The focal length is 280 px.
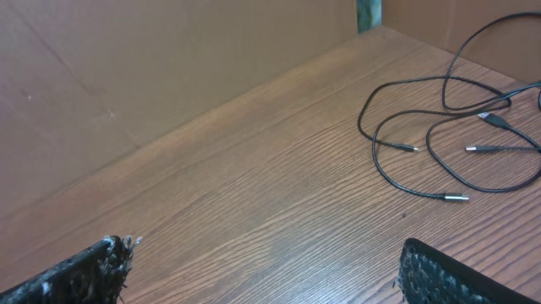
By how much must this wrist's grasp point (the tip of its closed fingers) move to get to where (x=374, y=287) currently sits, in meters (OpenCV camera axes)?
(0.137, 0.142, 0.256)

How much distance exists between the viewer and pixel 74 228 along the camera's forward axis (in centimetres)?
58.2

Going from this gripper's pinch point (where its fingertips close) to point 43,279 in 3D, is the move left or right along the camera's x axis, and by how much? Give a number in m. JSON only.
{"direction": "left", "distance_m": 0.053}

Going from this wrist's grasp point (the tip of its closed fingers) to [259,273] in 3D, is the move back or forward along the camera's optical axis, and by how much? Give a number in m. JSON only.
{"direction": "forward", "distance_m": 0.312}

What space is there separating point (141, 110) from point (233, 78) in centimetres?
23.7

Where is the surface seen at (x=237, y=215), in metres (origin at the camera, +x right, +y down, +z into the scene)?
(-0.053, 0.115, 0.484)

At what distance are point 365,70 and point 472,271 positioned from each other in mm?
645

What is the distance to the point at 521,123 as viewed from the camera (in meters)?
0.441

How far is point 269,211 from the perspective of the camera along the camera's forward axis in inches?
18.52

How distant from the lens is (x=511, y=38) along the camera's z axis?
0.482 m

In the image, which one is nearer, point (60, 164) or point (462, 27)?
point (462, 27)

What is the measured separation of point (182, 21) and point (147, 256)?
1.545ft

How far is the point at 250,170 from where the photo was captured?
54.5 cm

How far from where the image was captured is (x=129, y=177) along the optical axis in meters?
0.639

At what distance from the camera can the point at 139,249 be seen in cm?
49.7

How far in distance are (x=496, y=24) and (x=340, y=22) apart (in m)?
0.339

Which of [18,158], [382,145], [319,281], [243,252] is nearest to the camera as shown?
[319,281]

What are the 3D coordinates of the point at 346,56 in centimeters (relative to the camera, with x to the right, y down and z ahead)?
(20.3, -24.6, 71.2)

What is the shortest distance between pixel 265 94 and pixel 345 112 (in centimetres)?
22.1

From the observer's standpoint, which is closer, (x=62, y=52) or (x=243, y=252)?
(x=243, y=252)

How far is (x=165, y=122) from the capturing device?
697 millimetres

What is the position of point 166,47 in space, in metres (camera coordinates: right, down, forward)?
(-0.221, -0.224, 0.595)

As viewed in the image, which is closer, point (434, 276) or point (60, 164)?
point (434, 276)

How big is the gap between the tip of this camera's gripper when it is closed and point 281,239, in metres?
0.354

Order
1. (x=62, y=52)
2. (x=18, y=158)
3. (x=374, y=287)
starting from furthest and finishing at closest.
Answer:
(x=18, y=158) → (x=62, y=52) → (x=374, y=287)

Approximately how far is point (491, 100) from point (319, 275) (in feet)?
1.422

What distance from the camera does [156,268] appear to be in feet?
1.511
